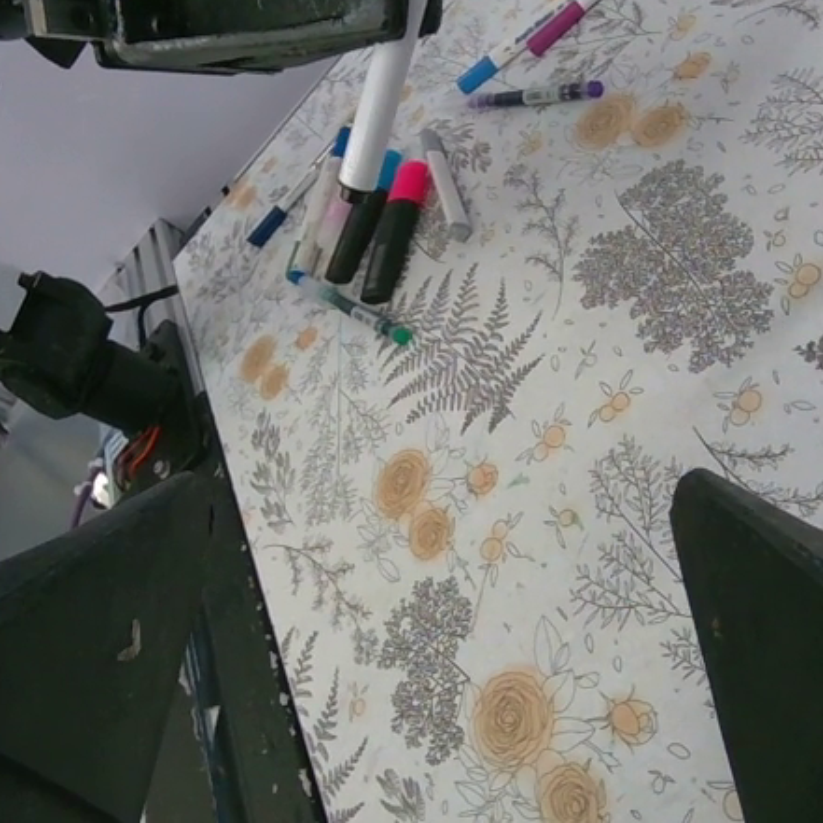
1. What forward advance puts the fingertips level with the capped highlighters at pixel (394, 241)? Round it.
Approx. 33 cm.
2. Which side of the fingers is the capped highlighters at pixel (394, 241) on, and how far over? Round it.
3 cm to the left.
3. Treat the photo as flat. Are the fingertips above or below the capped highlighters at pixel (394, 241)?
Below.
